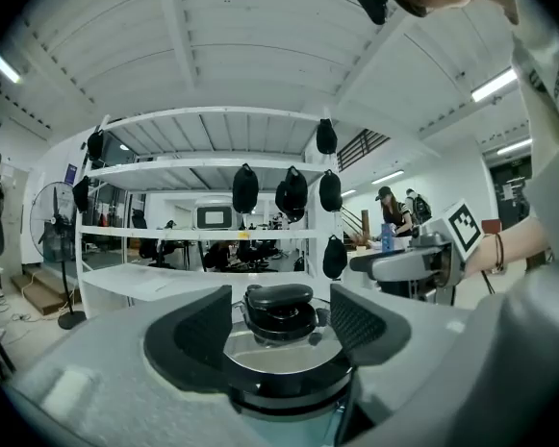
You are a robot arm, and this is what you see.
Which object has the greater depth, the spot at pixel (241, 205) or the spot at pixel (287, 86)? the spot at pixel (287, 86)
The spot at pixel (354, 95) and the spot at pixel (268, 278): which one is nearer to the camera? the spot at pixel (268, 278)
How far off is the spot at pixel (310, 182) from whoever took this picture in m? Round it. about 1.1m
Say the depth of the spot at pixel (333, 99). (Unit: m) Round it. about 1.6m
